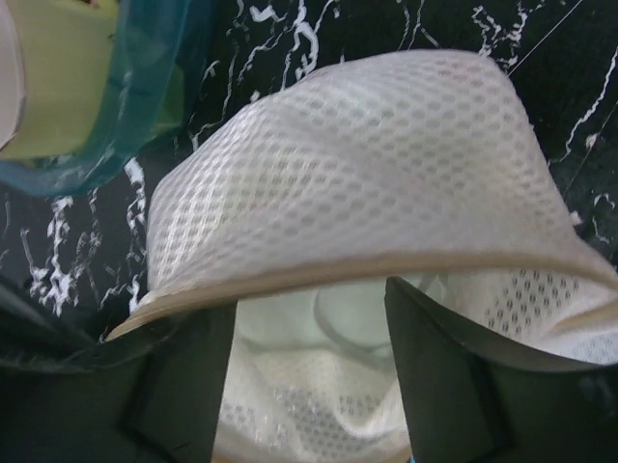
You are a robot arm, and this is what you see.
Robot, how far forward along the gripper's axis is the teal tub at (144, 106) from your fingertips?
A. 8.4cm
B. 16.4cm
A. 8.4cm
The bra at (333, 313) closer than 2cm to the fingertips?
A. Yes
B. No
B. No
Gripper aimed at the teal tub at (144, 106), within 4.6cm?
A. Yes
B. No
B. No
